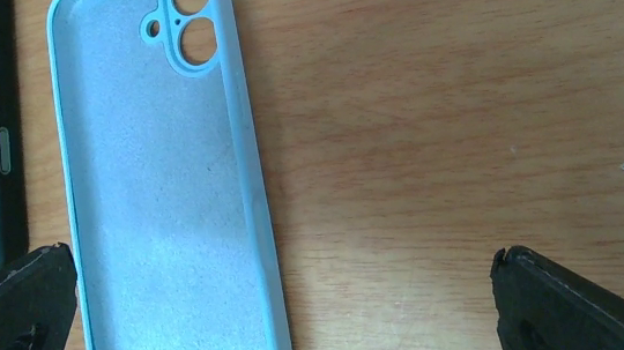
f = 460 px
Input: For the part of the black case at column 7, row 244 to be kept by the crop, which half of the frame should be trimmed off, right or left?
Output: Right
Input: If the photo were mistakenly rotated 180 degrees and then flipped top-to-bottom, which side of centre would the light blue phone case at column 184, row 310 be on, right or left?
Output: Right
